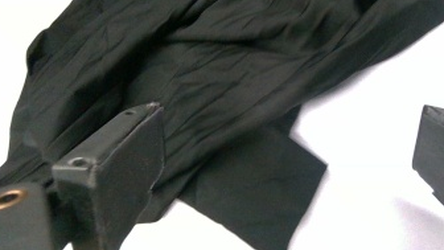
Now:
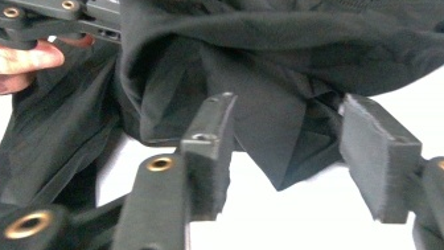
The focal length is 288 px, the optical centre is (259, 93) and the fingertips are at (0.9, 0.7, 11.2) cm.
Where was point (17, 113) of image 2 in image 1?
[33, 71]
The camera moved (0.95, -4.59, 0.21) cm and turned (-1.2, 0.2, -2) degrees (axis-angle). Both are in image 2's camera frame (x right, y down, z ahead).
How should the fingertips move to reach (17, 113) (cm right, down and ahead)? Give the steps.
In image 1: (33, 71)
Lens distortion: small
Corrected for the turn = (33, 71) rotated by (1.2, -0.2, 2) degrees = (32, 57)
Disparity in y = 57 − 113 = -56 px
Pixels from centre = 57 − 93 = -36 px
Depth = (focal length × move down − pixels from centre × move ahead) / disparity = (288 × (-4.59) − (-36) × 0.21) / (-56) = (-1321.92 − (-7.56)) / (-56) = -1314.36 / (-56) = 23.5 cm
Right of the camera ≈ -20.0 cm
Down from the camera ≈ 1.6 cm
From the fingertips = (right, down, depth) − fingertips = (-20.0, 1.6, 23.5) − (0.9, 0.7, 11.2) = (-20.9, 0.9, 12.3) cm
Between the fingers? no
